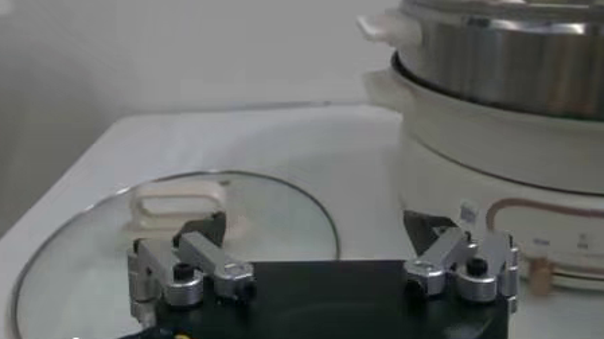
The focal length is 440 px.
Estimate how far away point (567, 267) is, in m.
0.322
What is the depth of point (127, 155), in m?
0.605
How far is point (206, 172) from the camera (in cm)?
54.6
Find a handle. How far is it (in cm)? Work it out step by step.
Pixel: (389, 28)
Edges: (362, 32), (420, 24)
Size in the image = √((420 − 362)² + (32 − 24)²) = 59 px
True size ≈ 4.7 cm
Distance = focal length × true size / size in the image = 440 × 4.7 / 59 = 35.1 cm
